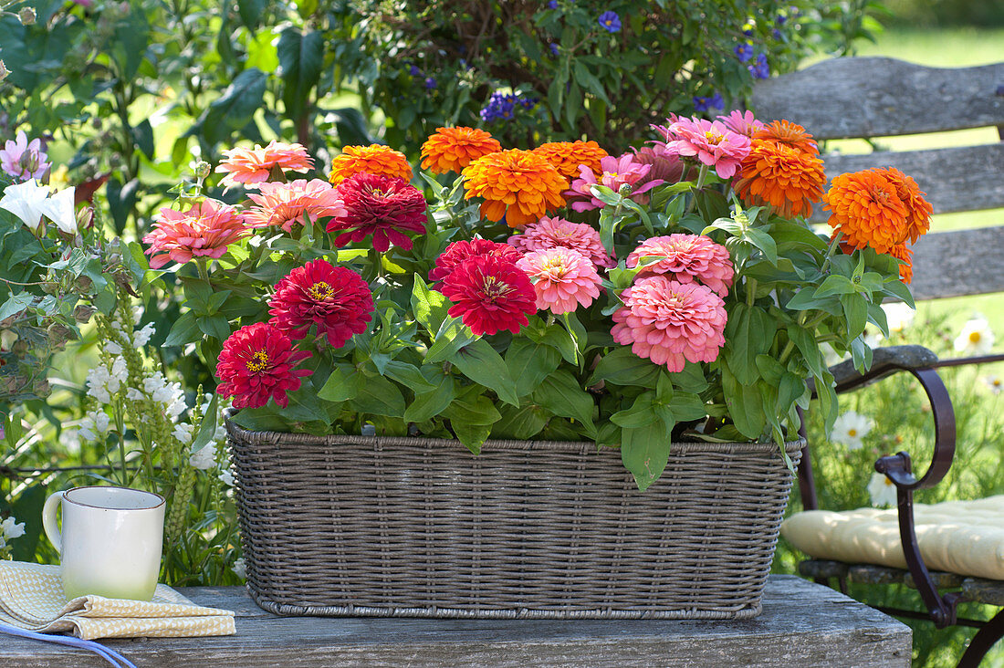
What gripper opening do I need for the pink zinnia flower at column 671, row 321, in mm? 82 millimeters
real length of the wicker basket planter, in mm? 431 millimeters
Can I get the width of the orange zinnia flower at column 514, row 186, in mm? 82 millimeters
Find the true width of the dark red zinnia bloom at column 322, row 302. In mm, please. 73 millimeters
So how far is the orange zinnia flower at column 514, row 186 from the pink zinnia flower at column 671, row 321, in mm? 178 millimeters
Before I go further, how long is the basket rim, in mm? 449 millimeters
